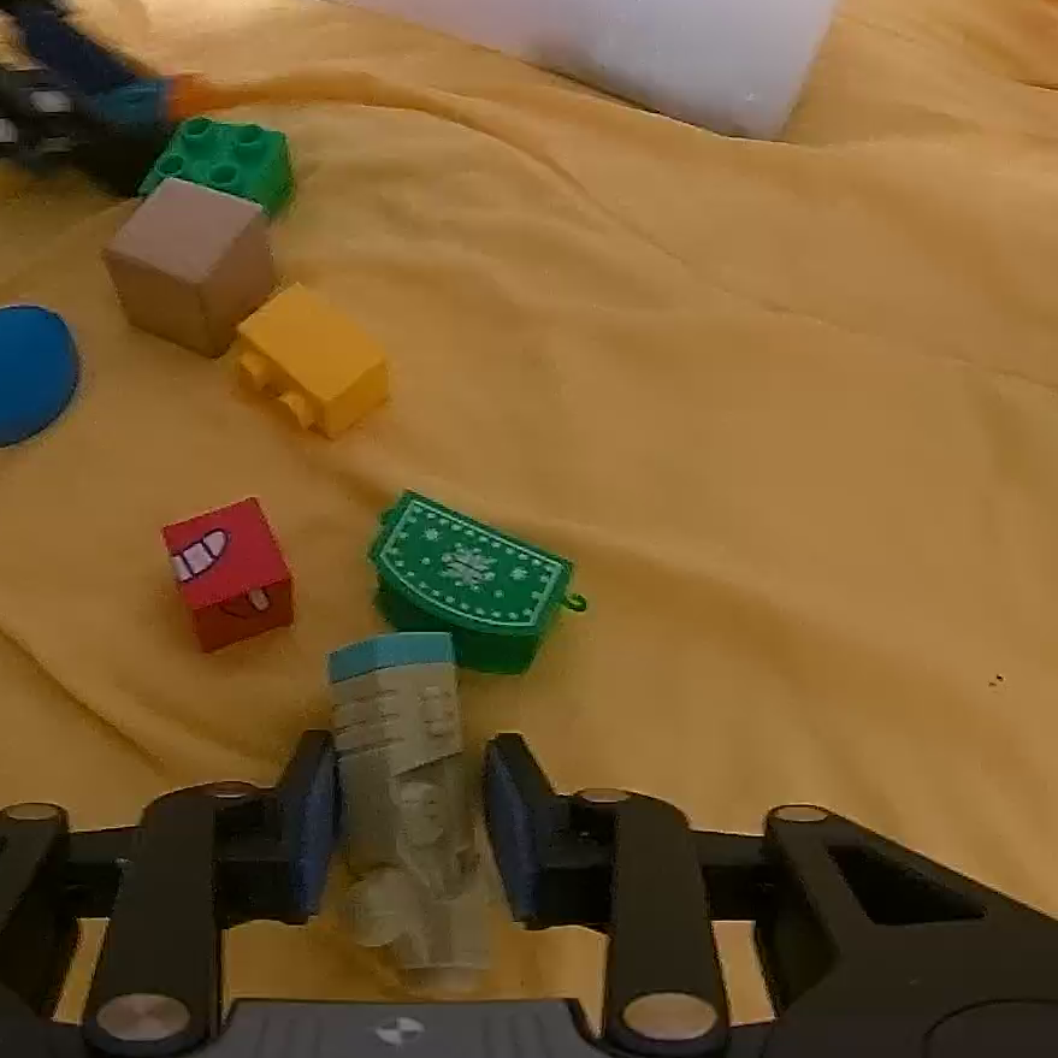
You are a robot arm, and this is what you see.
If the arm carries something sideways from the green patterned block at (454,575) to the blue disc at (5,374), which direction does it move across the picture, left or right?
left
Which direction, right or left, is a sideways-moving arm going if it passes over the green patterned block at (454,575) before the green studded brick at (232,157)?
left
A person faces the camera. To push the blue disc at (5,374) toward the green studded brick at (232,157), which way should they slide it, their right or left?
left
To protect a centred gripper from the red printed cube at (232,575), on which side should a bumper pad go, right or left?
left
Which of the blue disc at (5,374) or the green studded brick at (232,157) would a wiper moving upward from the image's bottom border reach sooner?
the blue disc
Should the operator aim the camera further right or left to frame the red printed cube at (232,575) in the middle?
left
